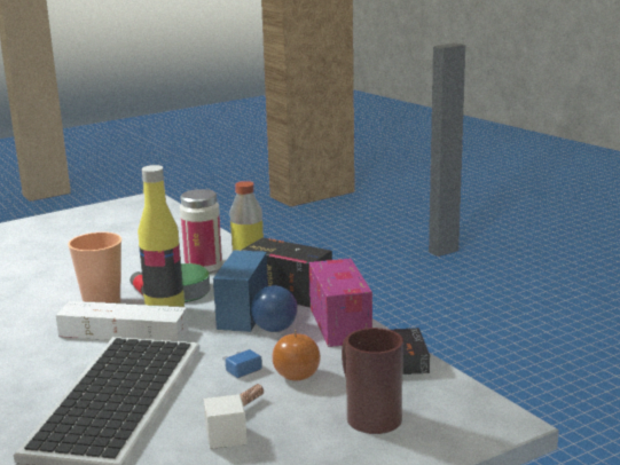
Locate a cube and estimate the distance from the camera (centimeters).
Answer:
(225, 422), 106.9 centimeters

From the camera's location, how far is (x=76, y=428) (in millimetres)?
1093

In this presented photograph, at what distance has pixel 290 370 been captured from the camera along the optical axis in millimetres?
1197

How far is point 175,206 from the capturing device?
191.1 cm

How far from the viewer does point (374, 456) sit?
3.476 ft

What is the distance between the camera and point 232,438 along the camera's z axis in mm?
1078

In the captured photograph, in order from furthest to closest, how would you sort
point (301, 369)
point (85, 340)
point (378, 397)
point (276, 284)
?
1. point (276, 284)
2. point (85, 340)
3. point (301, 369)
4. point (378, 397)

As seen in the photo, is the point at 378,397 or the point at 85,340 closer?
the point at 378,397

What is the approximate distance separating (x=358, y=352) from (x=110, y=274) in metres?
0.499

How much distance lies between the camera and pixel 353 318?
4.277 feet

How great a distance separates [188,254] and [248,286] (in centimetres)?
25.3

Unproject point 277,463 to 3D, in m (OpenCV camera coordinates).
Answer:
(-0.036, 0.258, 1.050)

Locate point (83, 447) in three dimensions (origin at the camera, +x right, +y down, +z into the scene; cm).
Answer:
(-25.8, 24.5, 105.6)

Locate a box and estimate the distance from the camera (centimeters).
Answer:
(339, 299), 129.0 centimeters

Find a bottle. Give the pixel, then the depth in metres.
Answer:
(159, 245), 1.357 metres

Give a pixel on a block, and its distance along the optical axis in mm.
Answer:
[238, 289], 1342 mm

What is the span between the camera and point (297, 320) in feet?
4.582

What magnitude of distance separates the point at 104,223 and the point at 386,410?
90.7cm

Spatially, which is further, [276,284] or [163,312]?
[276,284]

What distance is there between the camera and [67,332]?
4.446 ft

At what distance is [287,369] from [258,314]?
0.497 feet
